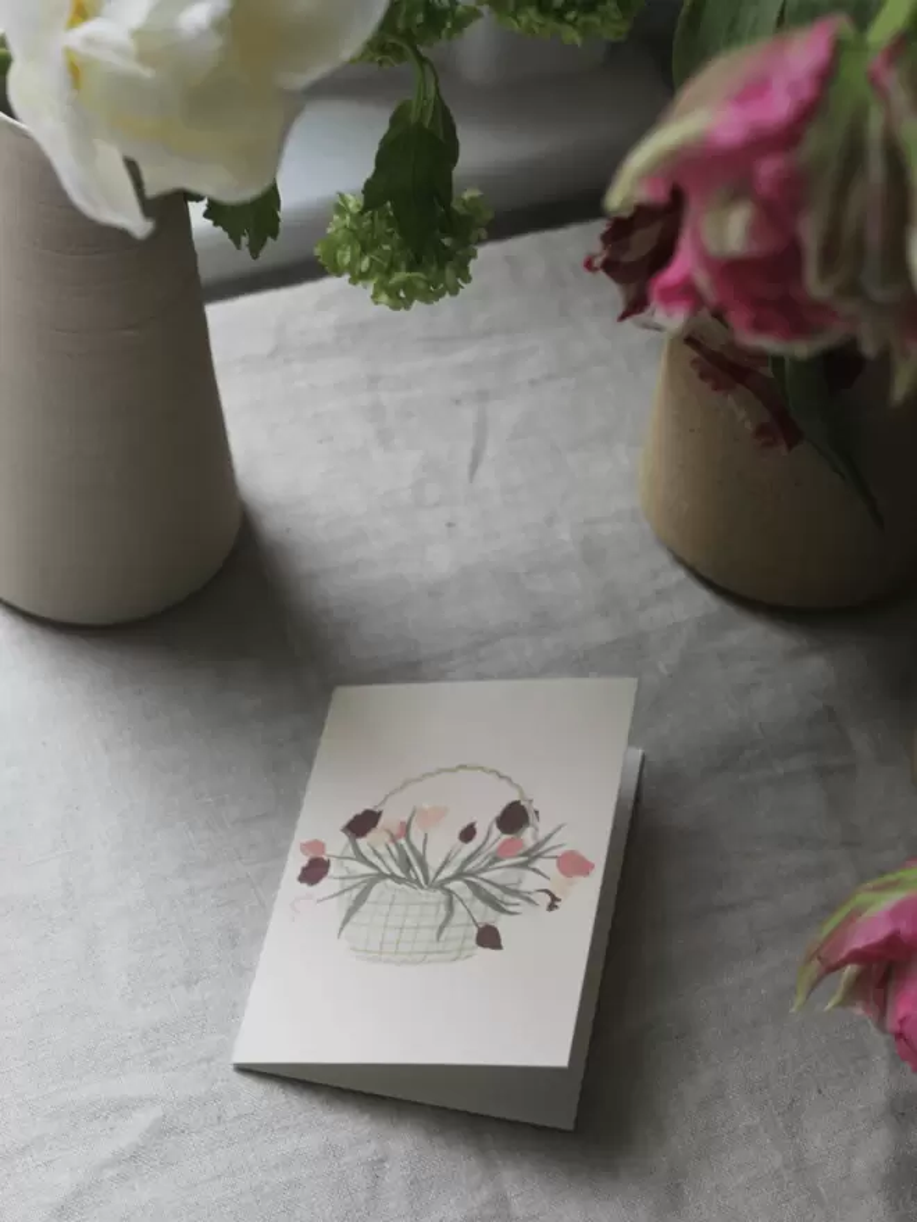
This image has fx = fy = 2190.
| camera range to the white flower petal near (75, 149) | 60 cm |
| distance camera to the surface at (541, 865) | 79 cm |
| the surface at (171, 420) camera range | 80 cm |
| the folded greeting card near (450, 896) camera distance | 79 cm |
| distance from camera to the surface at (50, 208) | 73 cm |
| estimated depth of the surface at (45, 953) | 78 cm |
